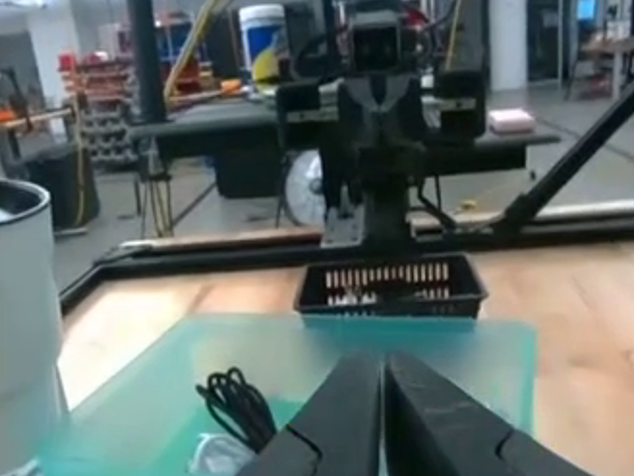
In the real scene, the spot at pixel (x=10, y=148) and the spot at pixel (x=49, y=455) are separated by 396.4 cm, point to point.
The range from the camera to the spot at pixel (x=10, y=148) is 384.8 cm.
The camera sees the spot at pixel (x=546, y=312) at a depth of 58.7 cm.
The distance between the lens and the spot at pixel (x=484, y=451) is 6.7 cm.
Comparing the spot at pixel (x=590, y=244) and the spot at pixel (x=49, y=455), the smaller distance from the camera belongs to the spot at pixel (x=49, y=455).
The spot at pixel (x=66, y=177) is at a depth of 362.0 cm.
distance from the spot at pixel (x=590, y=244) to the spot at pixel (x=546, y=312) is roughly 19.2 cm
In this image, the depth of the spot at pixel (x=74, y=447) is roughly 35.6 cm.
